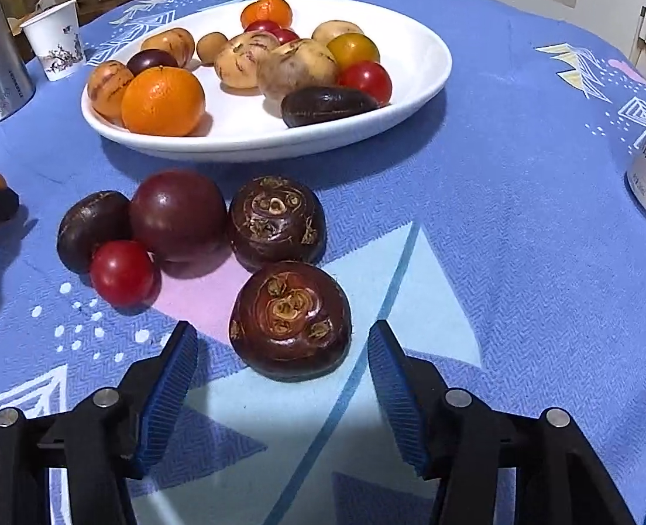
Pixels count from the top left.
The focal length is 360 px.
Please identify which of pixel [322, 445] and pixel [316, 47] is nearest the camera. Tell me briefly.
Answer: Of pixel [322, 445] and pixel [316, 47], the camera is closer to pixel [322, 445].
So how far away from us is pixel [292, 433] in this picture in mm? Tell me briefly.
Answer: In this image, the depth of pixel [292, 433] is roughly 112 mm.
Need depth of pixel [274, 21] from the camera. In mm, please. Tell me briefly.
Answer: The camera is separated from pixel [274, 21] by 249 mm.
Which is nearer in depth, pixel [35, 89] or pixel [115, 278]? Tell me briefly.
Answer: Of pixel [115, 278] and pixel [35, 89], the one nearer the lens is pixel [115, 278].
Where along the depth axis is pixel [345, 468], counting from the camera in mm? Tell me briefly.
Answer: Pixel [345, 468] lies at roughly 105 mm from the camera.
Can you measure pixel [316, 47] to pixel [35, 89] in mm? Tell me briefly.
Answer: The distance separating pixel [316, 47] and pixel [35, 89] is roughly 358 mm.
